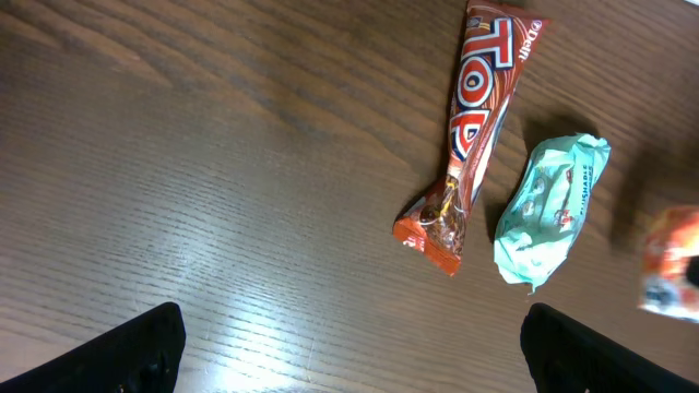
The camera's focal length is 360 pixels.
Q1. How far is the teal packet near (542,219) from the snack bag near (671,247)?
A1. 8.5 cm

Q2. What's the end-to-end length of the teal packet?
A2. 11.3 cm

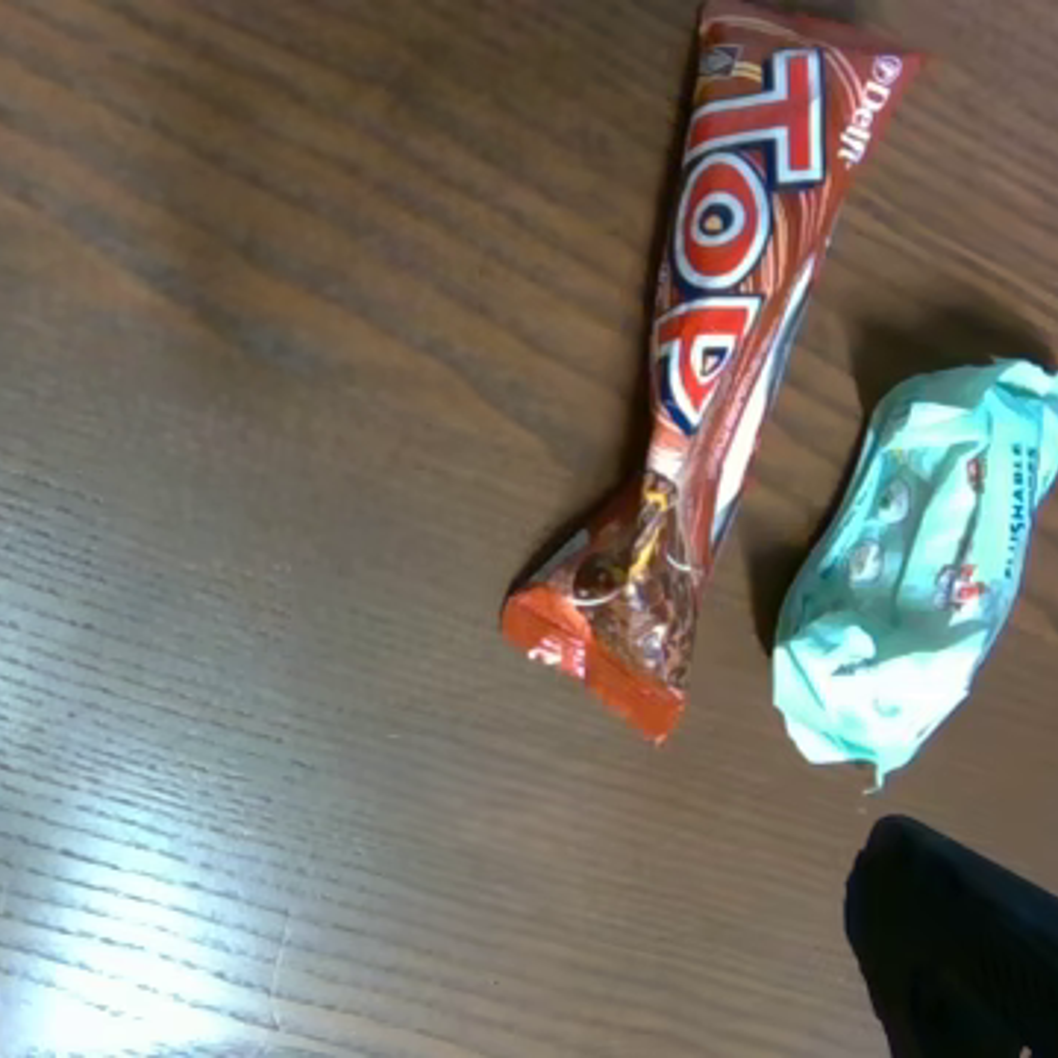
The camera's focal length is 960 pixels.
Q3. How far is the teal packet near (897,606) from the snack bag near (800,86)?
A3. 12.9 cm

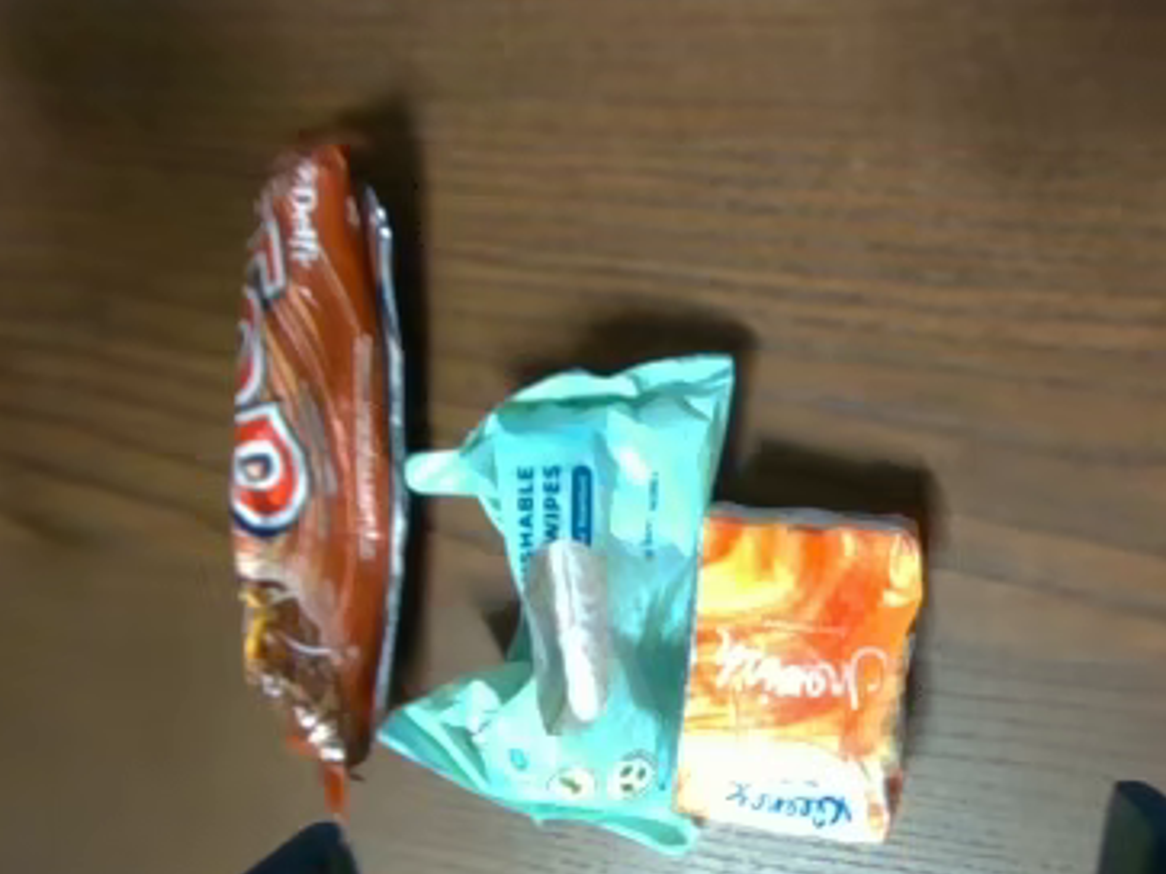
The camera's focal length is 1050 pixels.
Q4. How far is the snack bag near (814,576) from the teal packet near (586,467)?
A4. 5.7 cm

